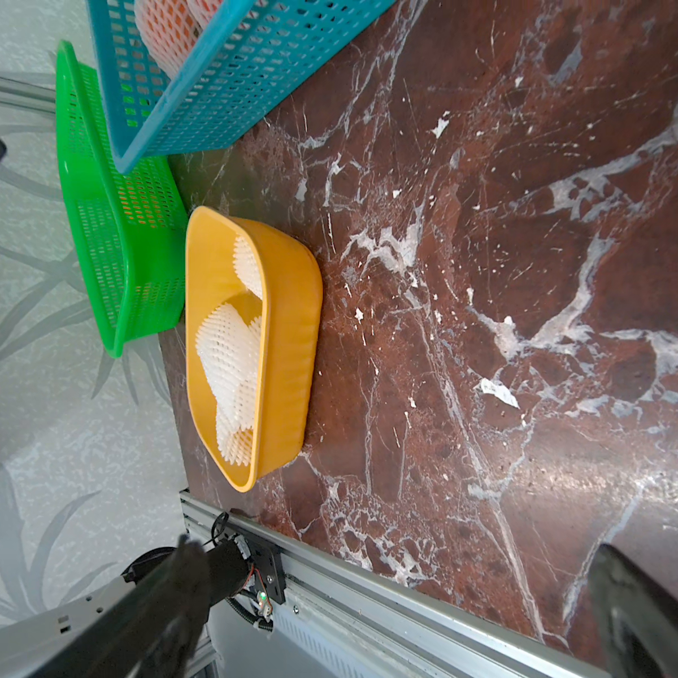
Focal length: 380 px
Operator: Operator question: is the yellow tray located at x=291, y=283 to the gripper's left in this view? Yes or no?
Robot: yes
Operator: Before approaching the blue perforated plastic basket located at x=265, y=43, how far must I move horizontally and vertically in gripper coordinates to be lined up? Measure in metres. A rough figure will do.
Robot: The sideways and vertical offset from the gripper's axis to the blue perforated plastic basket located at x=265, y=43 is 0.08 metres left and 0.14 metres up.
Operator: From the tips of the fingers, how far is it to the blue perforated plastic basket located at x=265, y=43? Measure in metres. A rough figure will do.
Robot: About 0.28 metres from the blue perforated plastic basket located at x=265, y=43.
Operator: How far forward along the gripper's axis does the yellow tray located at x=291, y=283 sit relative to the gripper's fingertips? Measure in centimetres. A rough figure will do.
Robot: Roughly 23 centimetres ahead of the tips.
